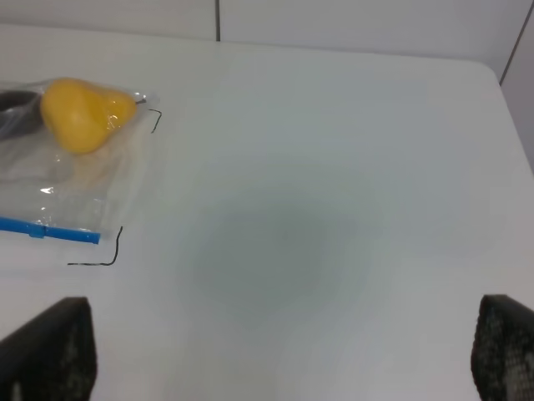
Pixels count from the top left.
Is the target, the yellow pear, left or right of where the fingers are?
Left.
How far does the hand have to reach forward to get level with the yellow pear?
40.8cm.
State the distance between the gripper fingertips and the blue zipper strip.
36.6cm.
